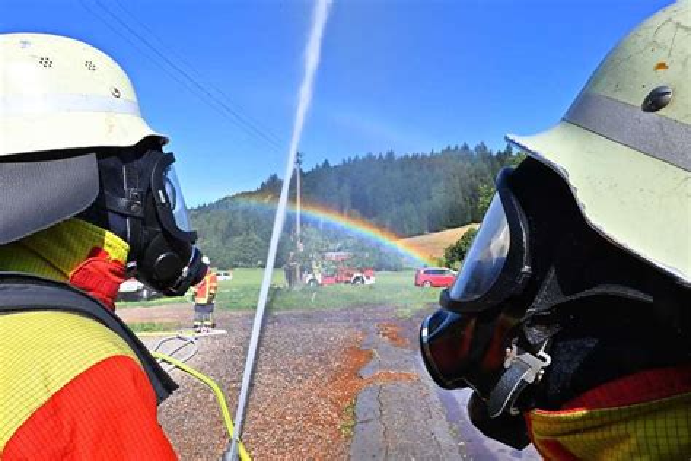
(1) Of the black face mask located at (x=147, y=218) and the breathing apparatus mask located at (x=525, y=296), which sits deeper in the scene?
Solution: The black face mask is deeper.
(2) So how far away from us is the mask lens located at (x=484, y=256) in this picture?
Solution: 103 centimeters from the camera.
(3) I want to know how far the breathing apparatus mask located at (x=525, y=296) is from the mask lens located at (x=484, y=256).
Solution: That's roughly 11 centimeters.
